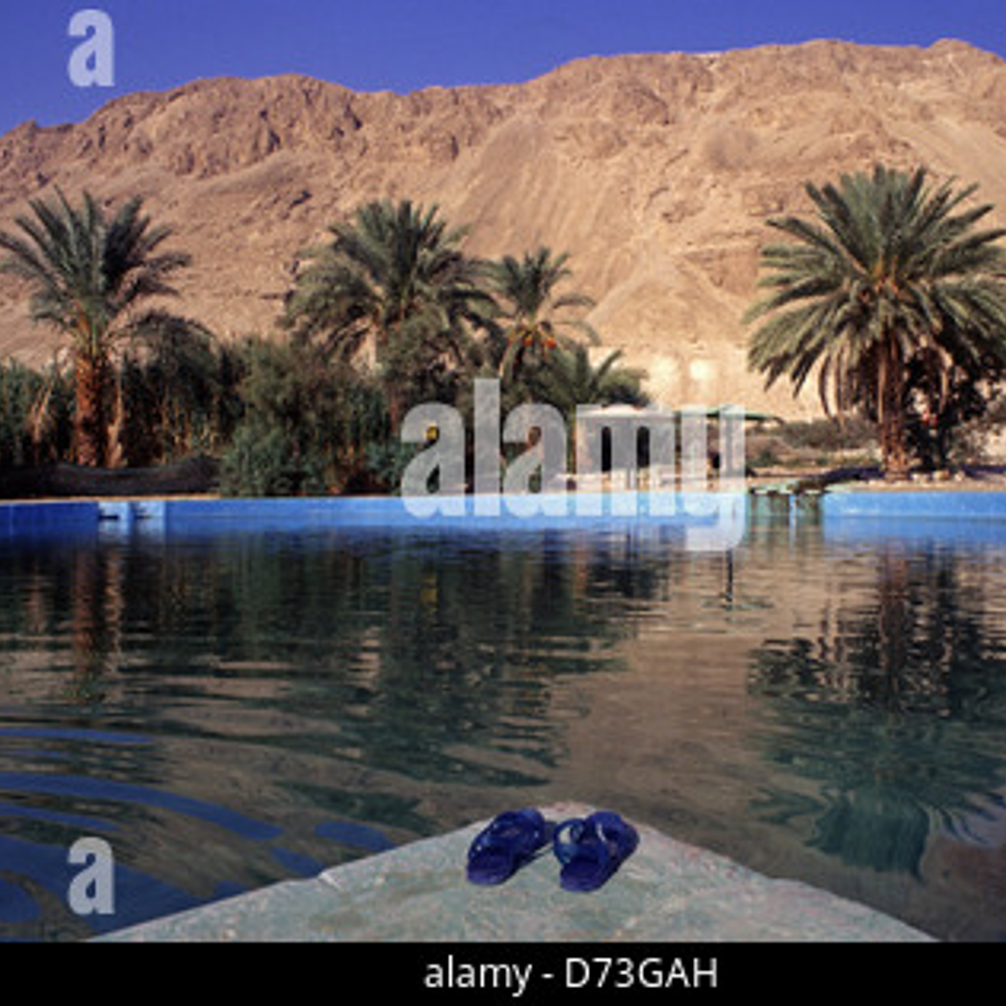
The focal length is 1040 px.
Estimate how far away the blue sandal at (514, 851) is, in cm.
267.2
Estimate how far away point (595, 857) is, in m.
2.643
